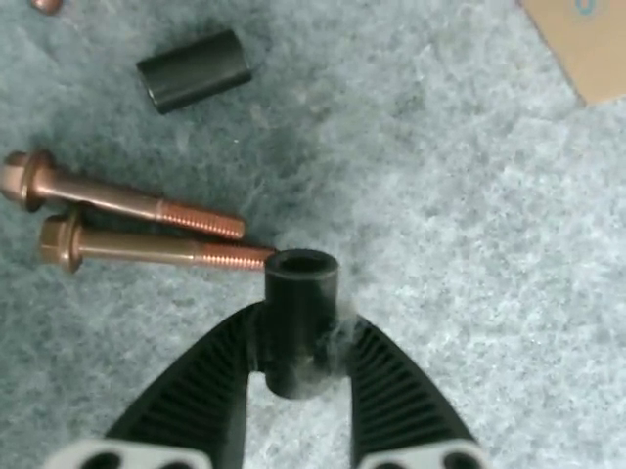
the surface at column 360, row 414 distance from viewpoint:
9 cm.
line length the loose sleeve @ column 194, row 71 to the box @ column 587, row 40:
14 cm.
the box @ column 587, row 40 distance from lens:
17 cm.
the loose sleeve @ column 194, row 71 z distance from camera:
14 cm.
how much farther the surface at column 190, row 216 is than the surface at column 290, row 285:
5 cm.
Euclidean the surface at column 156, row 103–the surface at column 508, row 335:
15 cm.
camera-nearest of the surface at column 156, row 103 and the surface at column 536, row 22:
The surface at column 156, row 103.
